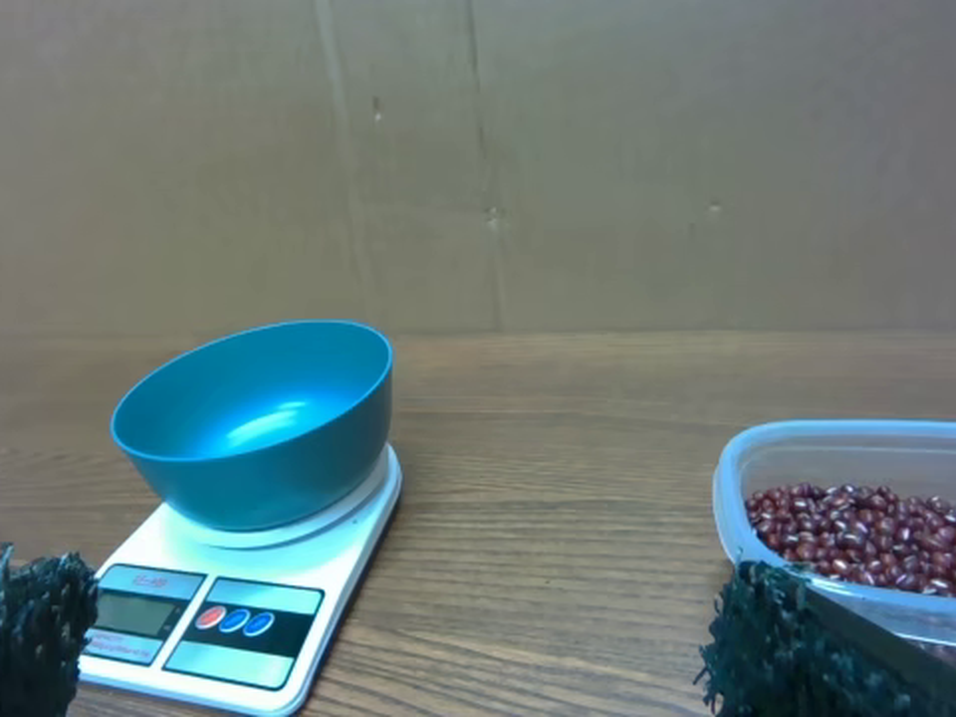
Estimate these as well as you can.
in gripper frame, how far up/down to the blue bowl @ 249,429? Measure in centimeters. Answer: Down by 16.5cm.
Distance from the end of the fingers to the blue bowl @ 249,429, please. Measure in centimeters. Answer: Around 37.9cm.
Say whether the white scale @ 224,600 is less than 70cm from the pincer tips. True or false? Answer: True.
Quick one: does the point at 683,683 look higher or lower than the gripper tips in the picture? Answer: Lower.
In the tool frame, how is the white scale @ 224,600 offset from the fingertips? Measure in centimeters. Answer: Left by 10.0cm / down by 18.7cm / forward by 18.3cm.
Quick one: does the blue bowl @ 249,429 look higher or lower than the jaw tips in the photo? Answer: Higher.
